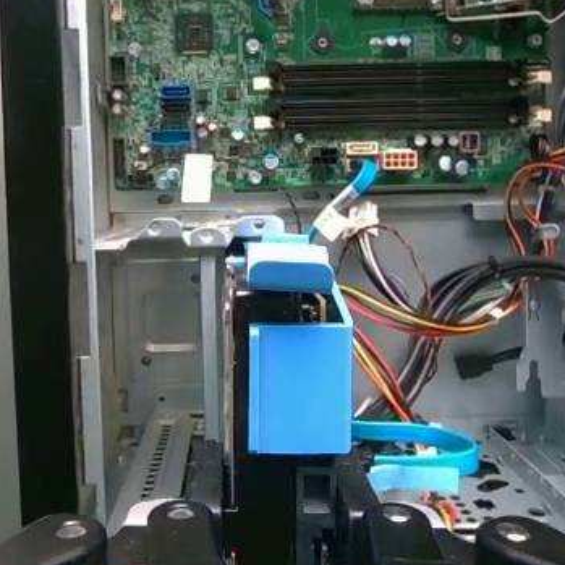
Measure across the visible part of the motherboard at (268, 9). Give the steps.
Real size: about 23.9 cm
Edge pixels: (109, 9), (546, 9)
Apparent size = 546 - 109 = 437 px
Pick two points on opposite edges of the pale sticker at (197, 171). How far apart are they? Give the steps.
Real size: about 2.4 cm
Edge pixels: (197, 154), (197, 203)
Apparent size = 203 - 154 = 49 px
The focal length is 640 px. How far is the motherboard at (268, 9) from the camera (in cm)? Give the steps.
Depth = focal length * real size / apparent size = 640 * 23.9 / 437 = 35.0 cm
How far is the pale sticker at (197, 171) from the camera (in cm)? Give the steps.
Depth = focal length * real size / apparent size = 640 * 2.4 / 49 = 31.3 cm
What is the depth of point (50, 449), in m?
0.210
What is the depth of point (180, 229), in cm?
22.1
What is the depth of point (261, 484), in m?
0.132
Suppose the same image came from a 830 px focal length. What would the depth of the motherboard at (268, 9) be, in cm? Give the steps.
Depth = focal length * real size / apparent size = 830 * 23.9 / 437 = 45.4 cm
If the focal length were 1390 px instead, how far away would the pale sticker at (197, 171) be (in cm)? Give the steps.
Depth = focal length * real size / apparent size = 1390 * 2.4 / 49 = 68.1 cm
